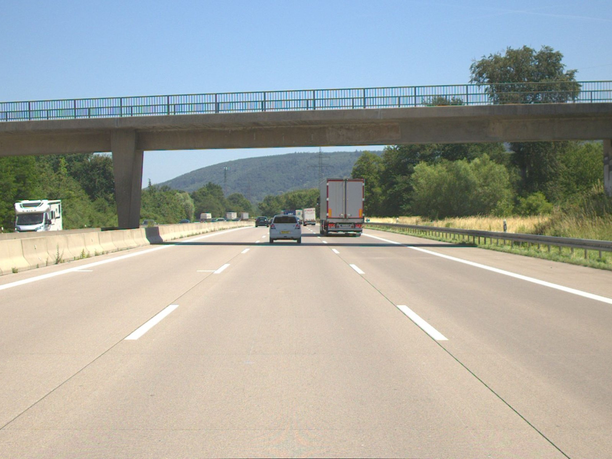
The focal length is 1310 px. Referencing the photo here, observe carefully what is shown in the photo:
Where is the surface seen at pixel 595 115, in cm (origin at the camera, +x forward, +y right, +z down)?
(6203, 1372, -537)

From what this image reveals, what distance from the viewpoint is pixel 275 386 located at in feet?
37.6

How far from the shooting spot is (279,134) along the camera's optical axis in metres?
65.8

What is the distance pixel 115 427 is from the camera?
9376 millimetres

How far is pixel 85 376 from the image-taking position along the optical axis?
12288 millimetres

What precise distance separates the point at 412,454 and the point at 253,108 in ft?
185

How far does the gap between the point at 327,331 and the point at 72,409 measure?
7.04 m

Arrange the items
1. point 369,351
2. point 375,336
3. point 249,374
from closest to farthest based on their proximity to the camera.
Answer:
point 249,374, point 369,351, point 375,336

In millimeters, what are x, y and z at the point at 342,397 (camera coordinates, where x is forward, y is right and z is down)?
(10861, 299, 1385)

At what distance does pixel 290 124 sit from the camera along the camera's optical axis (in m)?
65.6

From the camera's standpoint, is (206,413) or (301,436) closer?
(301,436)

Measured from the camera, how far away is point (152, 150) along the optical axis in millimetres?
69175

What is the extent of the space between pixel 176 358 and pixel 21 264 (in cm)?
2019

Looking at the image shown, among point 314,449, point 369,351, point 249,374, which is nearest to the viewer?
point 314,449

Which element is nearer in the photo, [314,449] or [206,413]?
[314,449]

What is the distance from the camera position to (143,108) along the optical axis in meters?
65.7

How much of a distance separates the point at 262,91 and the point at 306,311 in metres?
44.9

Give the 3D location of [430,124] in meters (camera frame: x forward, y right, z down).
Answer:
(64.14, 6.09, -5.08)

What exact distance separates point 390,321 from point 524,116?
149 ft

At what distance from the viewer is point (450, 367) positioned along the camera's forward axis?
13.1 m

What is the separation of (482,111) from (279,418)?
53.1 metres

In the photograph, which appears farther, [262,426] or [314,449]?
[262,426]

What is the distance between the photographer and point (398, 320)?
1868 cm
